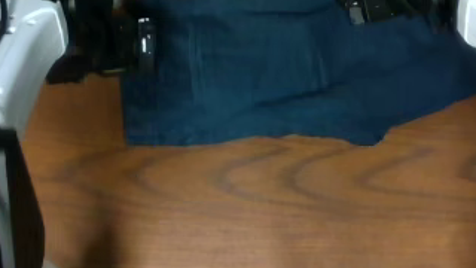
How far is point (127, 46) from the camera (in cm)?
78.5
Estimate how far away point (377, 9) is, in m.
0.783
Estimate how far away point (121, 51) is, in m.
0.785
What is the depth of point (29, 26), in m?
0.564
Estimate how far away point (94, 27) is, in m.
0.731
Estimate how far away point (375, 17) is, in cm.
78.3
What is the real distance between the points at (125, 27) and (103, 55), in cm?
4.6
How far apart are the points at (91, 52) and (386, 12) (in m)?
0.337
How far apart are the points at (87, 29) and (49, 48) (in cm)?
8.7
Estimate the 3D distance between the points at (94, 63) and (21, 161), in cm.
31.0
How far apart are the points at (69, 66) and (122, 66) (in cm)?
6.7
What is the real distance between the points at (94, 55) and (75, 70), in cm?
5.4
